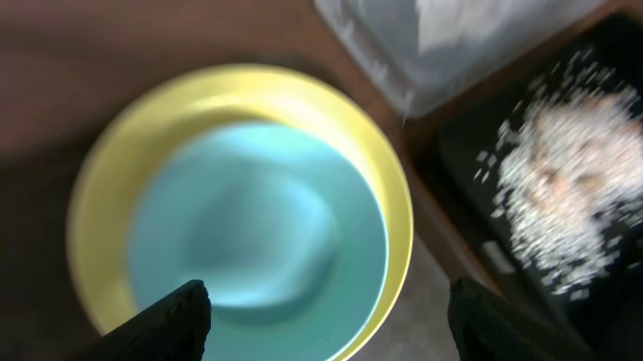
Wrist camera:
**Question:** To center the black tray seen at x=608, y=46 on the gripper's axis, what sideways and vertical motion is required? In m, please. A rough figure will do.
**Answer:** right 0.28 m; up 0.05 m

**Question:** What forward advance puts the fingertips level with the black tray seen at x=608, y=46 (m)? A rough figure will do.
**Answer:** 0.27 m

